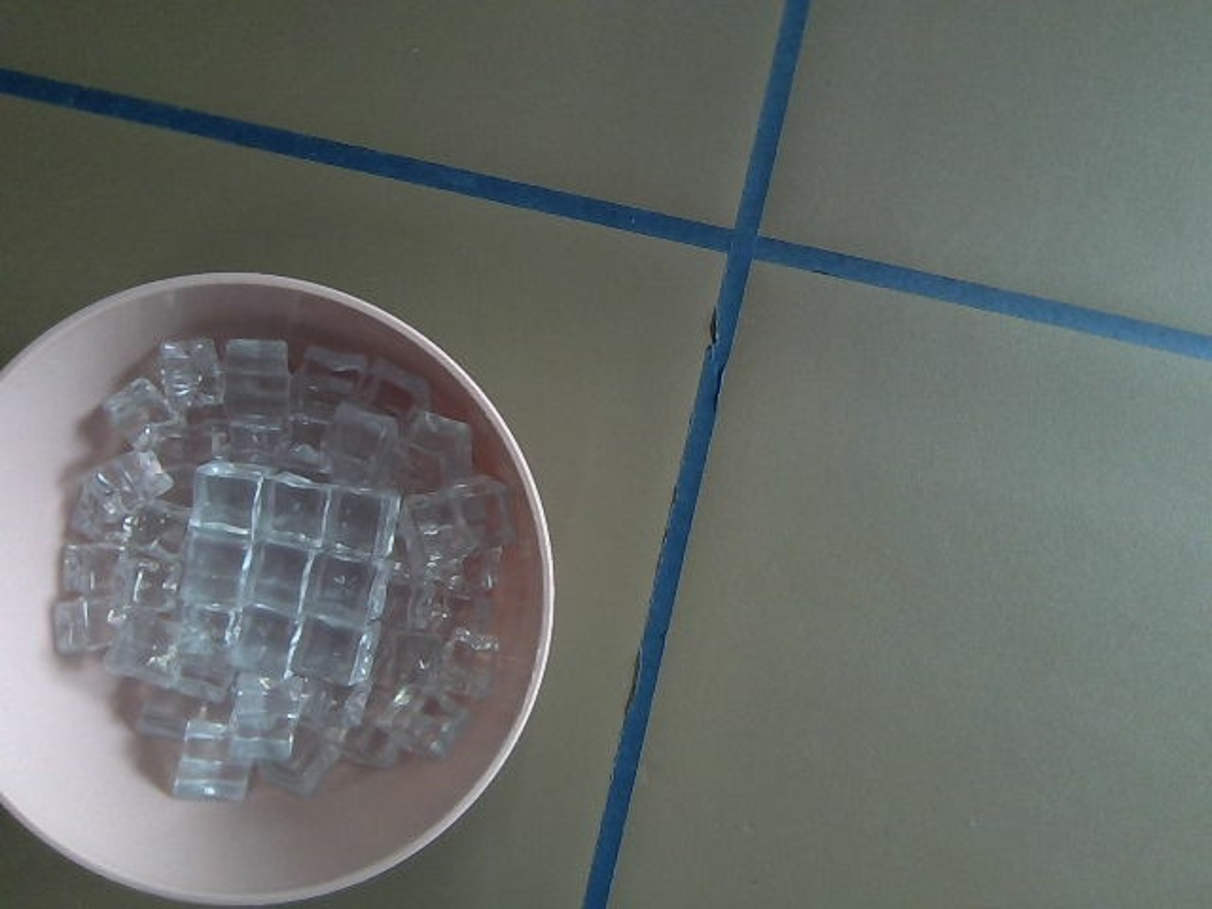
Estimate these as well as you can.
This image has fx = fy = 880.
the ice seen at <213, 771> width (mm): 26
